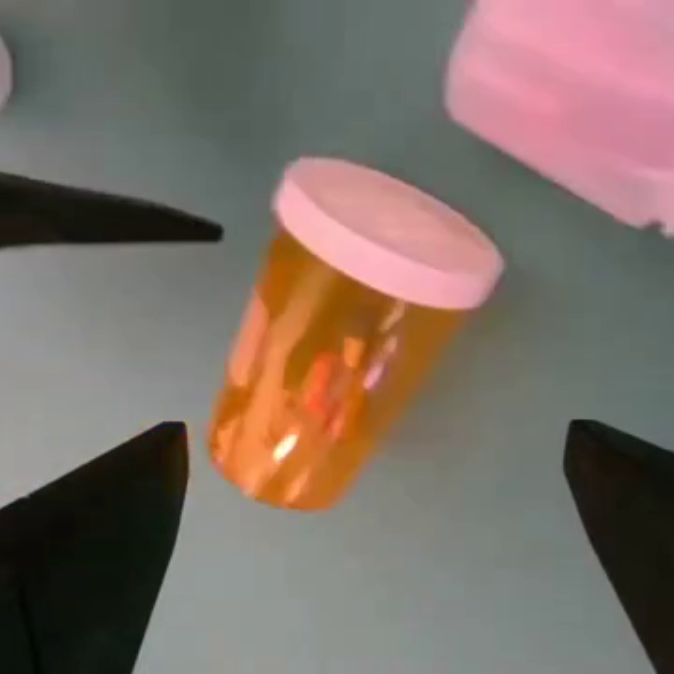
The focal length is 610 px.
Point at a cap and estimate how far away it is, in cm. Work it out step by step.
Position in the image: (379, 227)
Edges: (283, 183), (492, 288)
Apparent size = √((492 − 283)² + (288 − 183)²) = 234 px
True size ≈ 4.4 cm
Distance = focal length × true size ÷ apparent size = 610 × 4.4 ÷ 234 = 11.5 cm
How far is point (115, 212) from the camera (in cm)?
13.4
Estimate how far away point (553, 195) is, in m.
0.124
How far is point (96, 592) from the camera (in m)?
0.073
